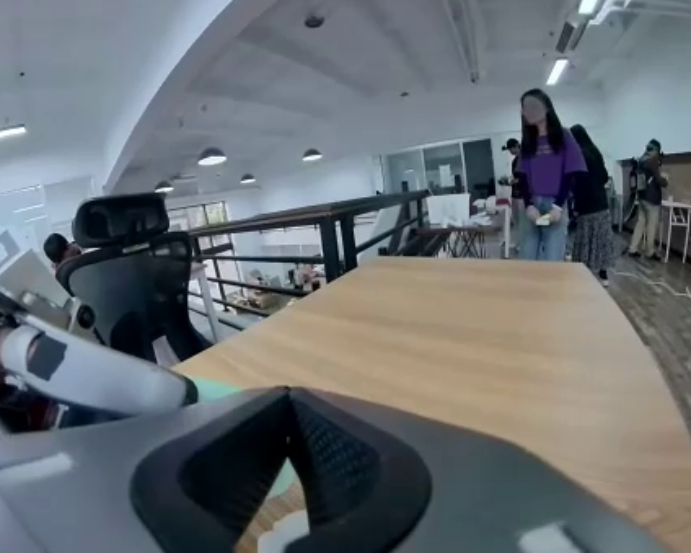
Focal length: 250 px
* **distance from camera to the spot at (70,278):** 42.1 cm
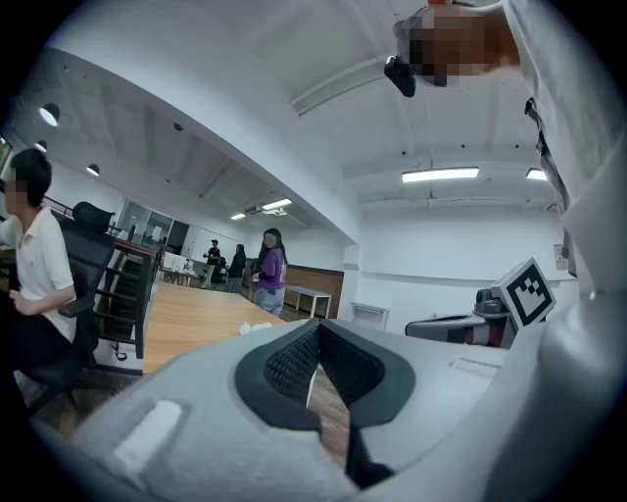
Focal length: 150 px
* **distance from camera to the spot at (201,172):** 362.1 cm
